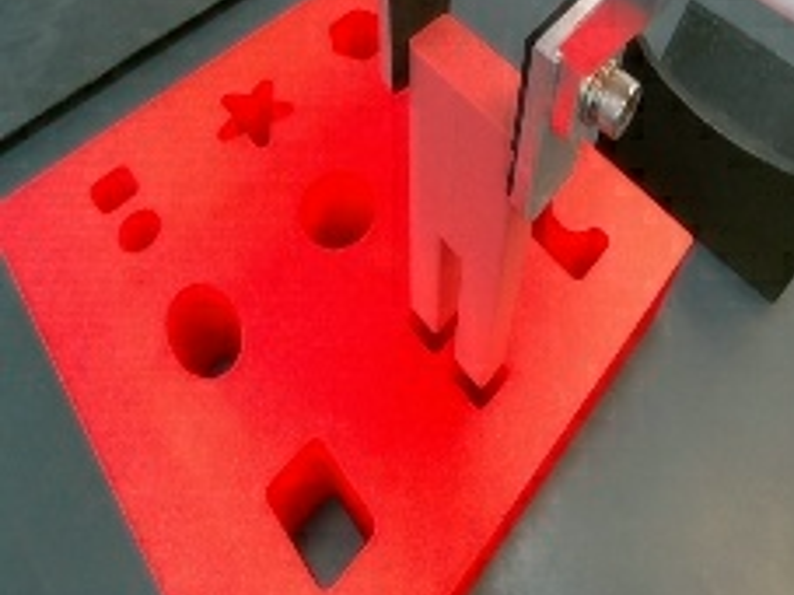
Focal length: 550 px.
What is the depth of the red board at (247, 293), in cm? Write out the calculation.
True span ≈ 23.5 cm
Edge pixels: (72, 157), (520, 505)
Span in pixels = √((520 − 72)² + (505 − 157)²) = 567 px
Depth = focal length × true span / span in pixels = 550 × 23.5 / 567 = 22.8 cm
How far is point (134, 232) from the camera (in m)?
0.249
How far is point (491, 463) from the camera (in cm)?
19.9
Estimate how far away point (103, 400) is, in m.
0.204
